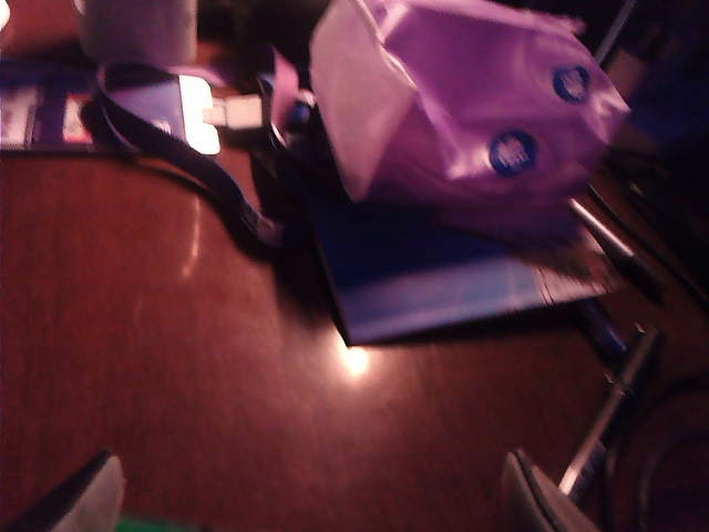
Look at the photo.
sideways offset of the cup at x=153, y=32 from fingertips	Left 11.2 centimetres
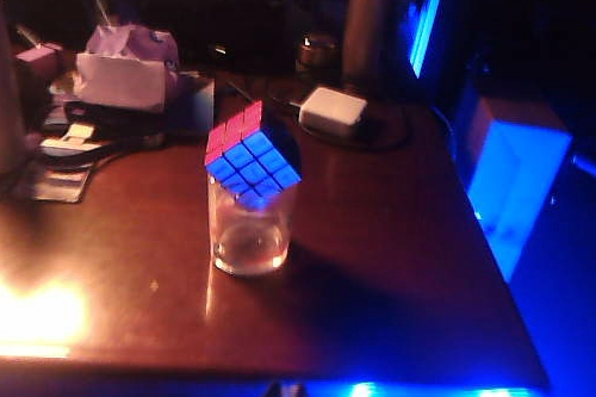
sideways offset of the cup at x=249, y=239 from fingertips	Left 7.4 centimetres
